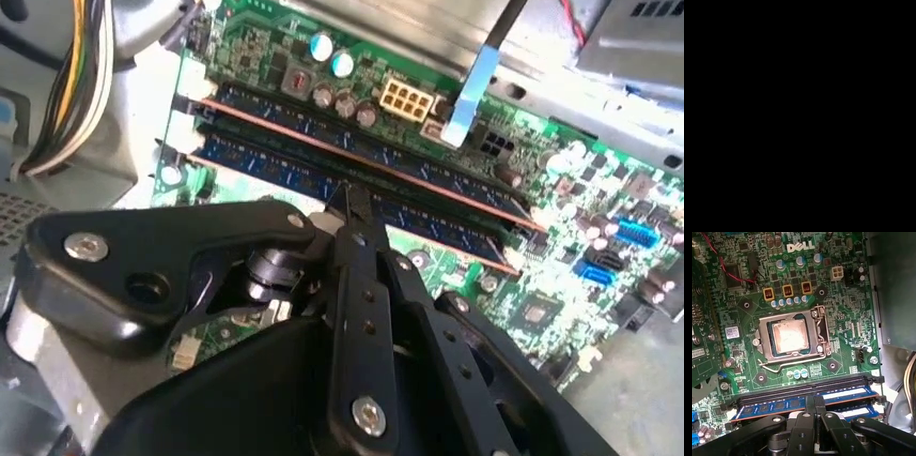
real distance the blue label at x=780, y=408 to the green motherboard at x=845, y=325 - 0.104 meters
point x=736, y=384 depth from viewpoint - 0.189 meters
deeper of point x=771, y=417 and the bare processor socket at x=789, y=337 - The bare processor socket at x=789, y=337
the green motherboard at x=845, y=325 camera distance - 0.189 meters
range to the blue label at x=780, y=408 - 0.172 meters
